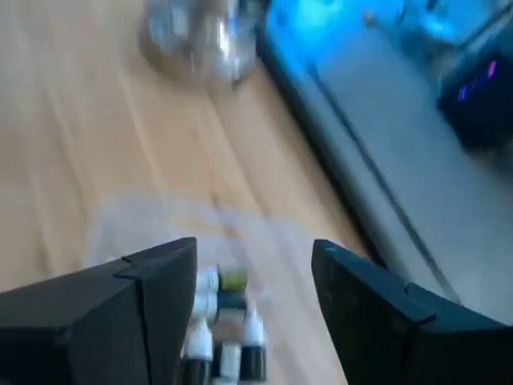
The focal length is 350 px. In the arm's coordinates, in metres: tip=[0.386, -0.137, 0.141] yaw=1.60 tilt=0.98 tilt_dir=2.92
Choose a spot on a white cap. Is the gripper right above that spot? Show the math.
White cap: pixel (200, 341)
Where the gripper would land: (163, 342)
Gap right in the picture ≈ 0.019 m
Gap up in the picture ≈ -0.002 m
Picture right, in the arm's axes = (cos(yaw), sin(yaw)) = (cos(1.60), sin(1.60)) = (-0.029, 1.000)
Picture up, in the arm's axes = (-sin(yaw), cos(yaw)) = (-1.000, -0.029)
Move = gap right × picture right + gap up × picture up = 0.019 × (-0.029, 1.000) + (-0.002) × (-1.000, -0.029) = (0.001, 0.019) m
Target = tip + move = (0.386, -0.137) + (0.001, 0.019) = (0.387, -0.118) m
Distance to move = √(0.001² + 0.019²) = 0.019 m
Lined up (within 0.02 m)? 0.019 < 0.02, so yes
